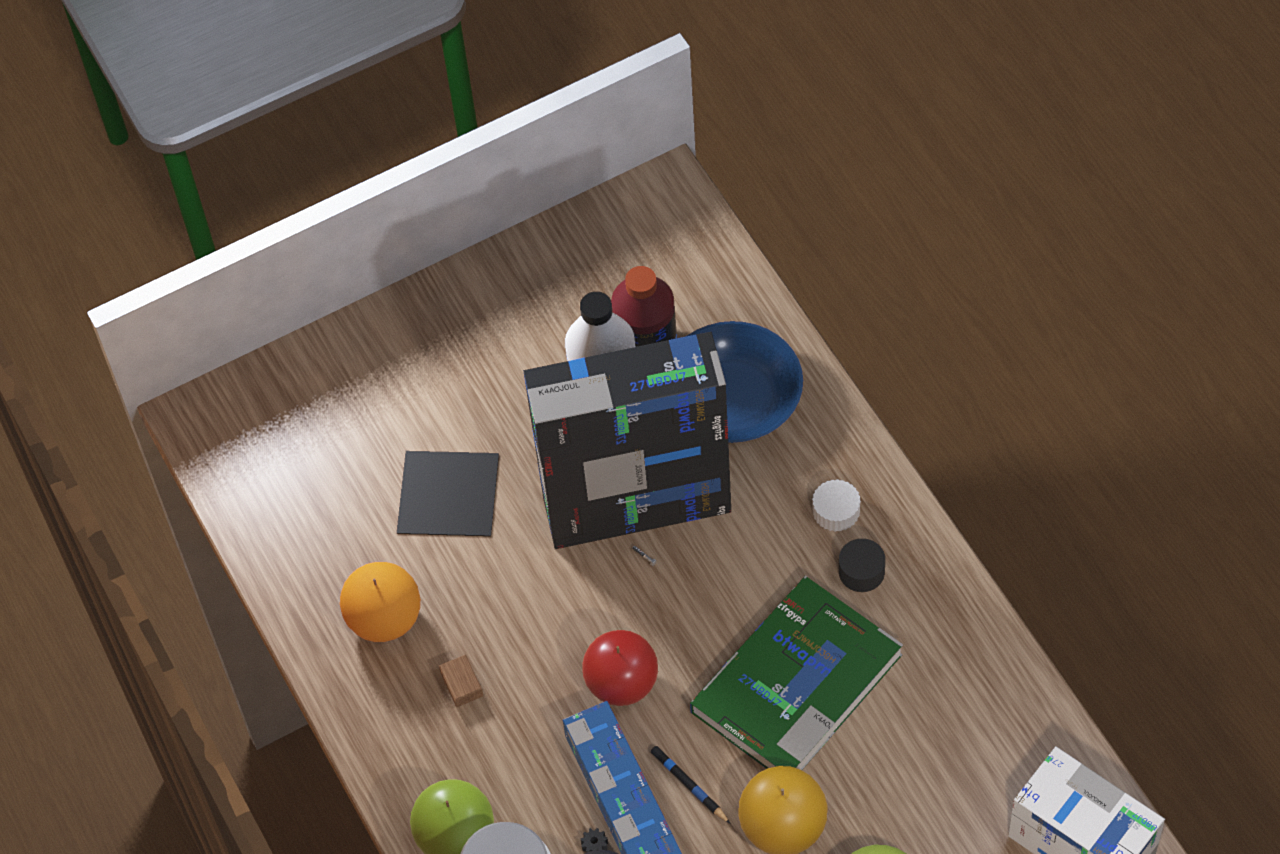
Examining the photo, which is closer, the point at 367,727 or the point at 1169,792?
the point at 367,727

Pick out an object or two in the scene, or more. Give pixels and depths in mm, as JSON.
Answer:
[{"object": "pen", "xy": [688, 783], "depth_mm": 2745}]

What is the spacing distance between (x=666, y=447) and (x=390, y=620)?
1.006ft

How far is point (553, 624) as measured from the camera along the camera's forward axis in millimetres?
2846

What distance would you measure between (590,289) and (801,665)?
486 mm

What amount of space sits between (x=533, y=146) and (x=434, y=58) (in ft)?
4.182

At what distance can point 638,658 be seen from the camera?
9.038 feet

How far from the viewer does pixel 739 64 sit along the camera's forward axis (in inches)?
165.32

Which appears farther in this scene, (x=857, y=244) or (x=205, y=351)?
(x=857, y=244)

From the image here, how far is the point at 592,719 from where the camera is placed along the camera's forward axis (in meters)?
2.750

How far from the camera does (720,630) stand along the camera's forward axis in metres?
2.834

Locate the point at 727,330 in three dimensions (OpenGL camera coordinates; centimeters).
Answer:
(8.7, 9.6, -297.4)

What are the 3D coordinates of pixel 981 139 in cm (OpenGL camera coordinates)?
(47.1, 39.7, -411.3)

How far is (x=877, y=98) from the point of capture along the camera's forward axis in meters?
4.157

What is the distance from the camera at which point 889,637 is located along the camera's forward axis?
2797 mm

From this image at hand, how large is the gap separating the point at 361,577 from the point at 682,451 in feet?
1.067

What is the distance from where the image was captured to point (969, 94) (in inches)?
163.51

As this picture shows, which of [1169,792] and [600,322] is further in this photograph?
[1169,792]
